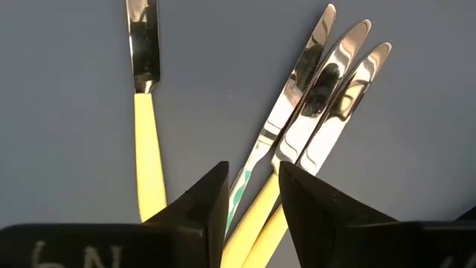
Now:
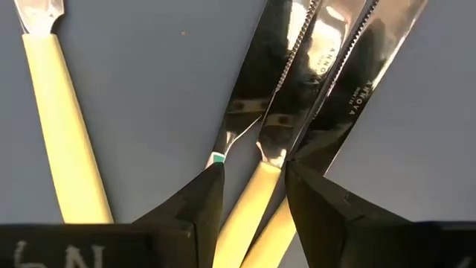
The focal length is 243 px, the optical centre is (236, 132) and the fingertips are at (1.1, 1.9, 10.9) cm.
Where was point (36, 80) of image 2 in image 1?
[137, 122]
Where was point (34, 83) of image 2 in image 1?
[136, 123]
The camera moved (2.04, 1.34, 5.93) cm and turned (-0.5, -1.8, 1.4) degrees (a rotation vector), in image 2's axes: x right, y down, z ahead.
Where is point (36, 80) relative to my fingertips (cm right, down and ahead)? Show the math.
Match in image 1: (137, 122)
Lens distortion: small
Corrected for the turn = (137, 122) rotated by (0.5, 1.8, -1.4) degrees = (146, 122)
Shift in x = 146 − 36 = 110 px
Pixels from centre = 146 − 236 = -90 px
Depth = (focal length × move right − pixels from centre × move ahead) ÷ shift = (243 × 2.04 − (-90) × 5.93) ÷ 110 = (495.72 − (-533.7)) ÷ 110 = 1029.42 ÷ 110 = 9.4 cm
Right of the camera = (x − centre x) × depth ÷ focal length = (36 − 236) × 9.4 ÷ 243 = -7.7 cm
Down from the camera = (y − centre y) × depth ÷ focal length = (80 − 132) × 9.4 ÷ 243 = -2.0 cm
From the fingertips = (right, down, depth) − fingertips = (-7.7, -2.0, 9.4) − (1.1, 1.9, 10.9) = (-8.8, -3.9, -1.5) cm
Between the fingers? no
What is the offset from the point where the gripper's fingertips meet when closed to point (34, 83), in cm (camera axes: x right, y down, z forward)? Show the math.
Match in image 1: (136, 123)
Lens distortion: small
Corrected for the turn = (136, 123) rotated by (0.5, 1.8, -1.4) degrees = (145, 123)
Shift in x = 145 − 34 = 111 px
Pixels from centre = 145 − 236 = -91 px
Depth = (focal length × move right − pixels from centre × move ahead) ÷ shift = (243 × 2.04 − (-91) × 5.93) ÷ 111 = (495.72 − (-539.63)) ÷ 111 = 1035.35 ÷ 111 = 9.3 cm
Right of the camera = (x − centre x) × depth ÷ focal length = (34 − 236) × 9.3 ÷ 243 = -7.7 cm
Down from the camera = (y − centre y) × depth ÷ focal length = (83 − 132) × 9.3 ÷ 243 = -1.9 cm
From the fingertips = (right, down, depth) − fingertips = (-7.7, -1.9, 9.3) − (1.1, 1.9, 10.9) = (-8.8, -3.8, -1.6) cm
Between the fingers? no
